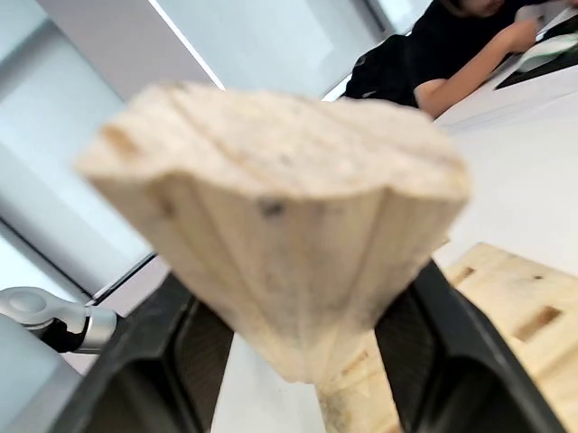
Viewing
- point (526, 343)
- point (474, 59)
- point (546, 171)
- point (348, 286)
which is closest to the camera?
point (348, 286)

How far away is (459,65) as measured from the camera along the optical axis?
0.862 meters

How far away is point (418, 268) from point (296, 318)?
0.031 m

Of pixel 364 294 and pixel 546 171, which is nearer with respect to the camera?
pixel 364 294

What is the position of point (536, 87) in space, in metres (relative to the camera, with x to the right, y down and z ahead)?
(0.492, -0.288, 0.545)

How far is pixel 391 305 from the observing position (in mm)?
69

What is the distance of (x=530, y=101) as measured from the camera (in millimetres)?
514

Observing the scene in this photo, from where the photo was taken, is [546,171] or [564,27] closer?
[546,171]

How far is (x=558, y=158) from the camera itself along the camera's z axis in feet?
1.135

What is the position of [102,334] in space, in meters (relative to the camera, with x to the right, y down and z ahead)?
(-0.286, 0.157, 0.412)

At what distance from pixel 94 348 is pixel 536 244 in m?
0.576

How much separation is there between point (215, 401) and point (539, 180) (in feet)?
1.426

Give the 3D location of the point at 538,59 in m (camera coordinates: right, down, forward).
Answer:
(0.554, -0.383, 0.604)

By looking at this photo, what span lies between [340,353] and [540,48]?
2.803 feet

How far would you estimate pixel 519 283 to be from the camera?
0.231m

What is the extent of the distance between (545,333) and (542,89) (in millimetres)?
561

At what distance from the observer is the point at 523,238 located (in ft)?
0.949

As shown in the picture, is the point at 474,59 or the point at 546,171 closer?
the point at 546,171

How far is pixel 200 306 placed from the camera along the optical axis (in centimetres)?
6.4

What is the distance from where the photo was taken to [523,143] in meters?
0.424

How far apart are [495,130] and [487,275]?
0.401m

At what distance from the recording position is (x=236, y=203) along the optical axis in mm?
45

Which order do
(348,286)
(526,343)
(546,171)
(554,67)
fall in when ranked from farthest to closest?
(554,67) → (546,171) → (526,343) → (348,286)
